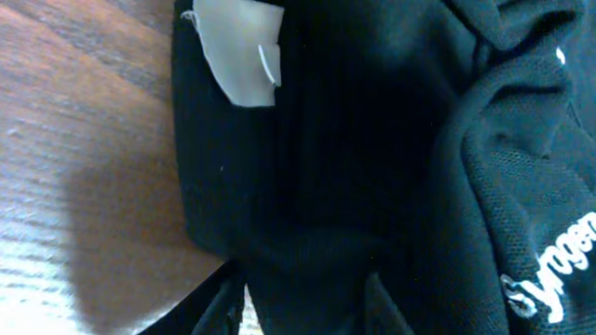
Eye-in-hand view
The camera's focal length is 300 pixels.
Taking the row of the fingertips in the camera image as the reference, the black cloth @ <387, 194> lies above it.
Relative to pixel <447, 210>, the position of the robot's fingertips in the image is lower.
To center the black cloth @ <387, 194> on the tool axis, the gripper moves 29 mm to the right and 21 mm up.
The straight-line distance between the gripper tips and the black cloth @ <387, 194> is 39 mm.
